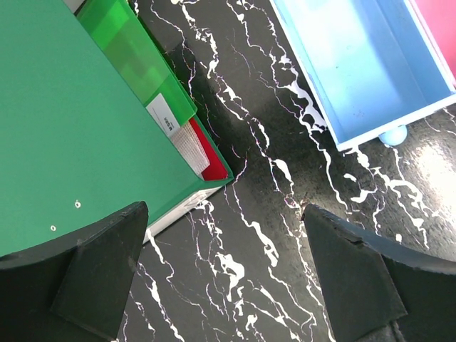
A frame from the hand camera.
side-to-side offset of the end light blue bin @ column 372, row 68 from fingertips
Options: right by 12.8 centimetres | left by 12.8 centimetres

right by 12.8 centimetres

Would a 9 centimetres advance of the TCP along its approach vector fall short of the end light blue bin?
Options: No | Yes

Yes

